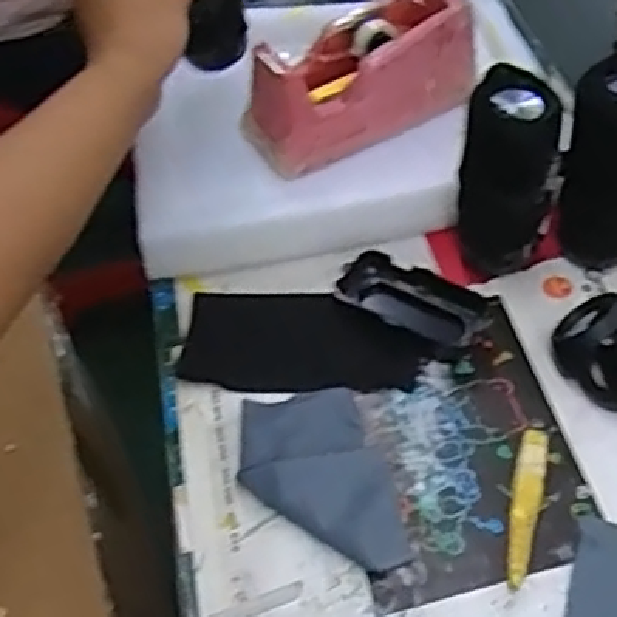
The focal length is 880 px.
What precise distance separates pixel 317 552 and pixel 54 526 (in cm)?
25.8

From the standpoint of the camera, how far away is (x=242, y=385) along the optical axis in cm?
62.0

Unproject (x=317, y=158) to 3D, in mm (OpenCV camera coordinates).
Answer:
(10, -124, 727)

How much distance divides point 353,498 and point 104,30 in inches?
14.82

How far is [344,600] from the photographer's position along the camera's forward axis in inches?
19.90

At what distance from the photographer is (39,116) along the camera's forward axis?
1.795 feet

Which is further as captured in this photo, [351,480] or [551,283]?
[551,283]

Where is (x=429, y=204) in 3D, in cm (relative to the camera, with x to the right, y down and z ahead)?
(9.6, -8.1, 68.1)

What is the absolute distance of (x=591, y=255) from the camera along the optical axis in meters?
0.646

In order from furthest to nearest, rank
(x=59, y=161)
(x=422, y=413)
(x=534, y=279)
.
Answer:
(x=534, y=279) > (x=422, y=413) > (x=59, y=161)

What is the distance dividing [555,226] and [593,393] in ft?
0.485

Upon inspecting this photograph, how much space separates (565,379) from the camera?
579mm

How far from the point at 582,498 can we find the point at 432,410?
4.52 inches

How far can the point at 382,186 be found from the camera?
2.239 feet

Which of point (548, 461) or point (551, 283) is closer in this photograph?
point (548, 461)

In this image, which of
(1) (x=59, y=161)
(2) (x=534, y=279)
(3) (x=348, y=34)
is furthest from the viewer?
(3) (x=348, y=34)

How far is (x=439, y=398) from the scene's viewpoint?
59.1cm

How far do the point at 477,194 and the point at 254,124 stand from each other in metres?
0.201

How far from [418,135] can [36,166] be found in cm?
34.6

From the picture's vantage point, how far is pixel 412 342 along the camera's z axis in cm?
61.9

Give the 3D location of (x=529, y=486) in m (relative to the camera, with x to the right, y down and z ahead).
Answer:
(0.136, 0.108, 0.526)

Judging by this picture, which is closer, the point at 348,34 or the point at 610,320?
the point at 610,320

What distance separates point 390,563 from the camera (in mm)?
515
